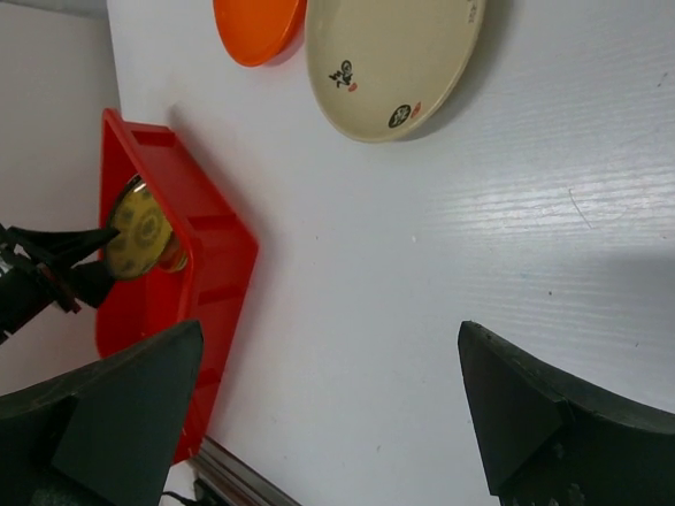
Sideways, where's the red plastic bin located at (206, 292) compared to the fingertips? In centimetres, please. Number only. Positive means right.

-13.2

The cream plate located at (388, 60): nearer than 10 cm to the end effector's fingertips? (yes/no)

No.

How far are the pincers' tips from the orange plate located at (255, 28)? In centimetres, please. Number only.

35.0

